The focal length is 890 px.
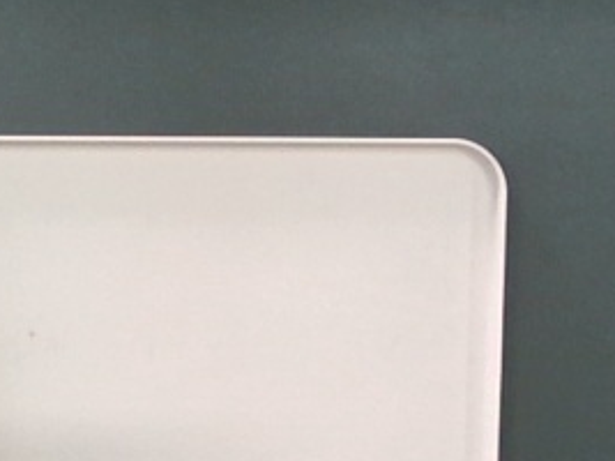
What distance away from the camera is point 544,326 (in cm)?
58.8

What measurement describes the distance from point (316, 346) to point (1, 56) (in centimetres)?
27.7

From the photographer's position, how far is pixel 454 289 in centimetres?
58.6

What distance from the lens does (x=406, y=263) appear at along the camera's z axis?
1.918 feet

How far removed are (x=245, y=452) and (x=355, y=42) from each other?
28.0 cm

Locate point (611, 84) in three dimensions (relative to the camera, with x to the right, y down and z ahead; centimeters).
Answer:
(19.7, -9.4, 58.0)

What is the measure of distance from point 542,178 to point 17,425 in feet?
1.263

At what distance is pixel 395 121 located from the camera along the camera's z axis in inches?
22.82

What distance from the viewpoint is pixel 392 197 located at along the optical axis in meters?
0.582

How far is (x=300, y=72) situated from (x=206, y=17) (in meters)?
0.069

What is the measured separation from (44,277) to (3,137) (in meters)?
0.094

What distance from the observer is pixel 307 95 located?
578 millimetres

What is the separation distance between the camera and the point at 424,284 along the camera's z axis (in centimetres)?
58.6

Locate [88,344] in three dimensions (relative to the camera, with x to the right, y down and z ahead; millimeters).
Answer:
(-145, 76, 586)

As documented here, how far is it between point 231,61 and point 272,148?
0.061 metres

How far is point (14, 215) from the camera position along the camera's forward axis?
58.1 centimetres

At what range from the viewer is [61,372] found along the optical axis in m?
0.587

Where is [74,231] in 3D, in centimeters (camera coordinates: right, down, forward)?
(-15.2, 0.1, 58.2)
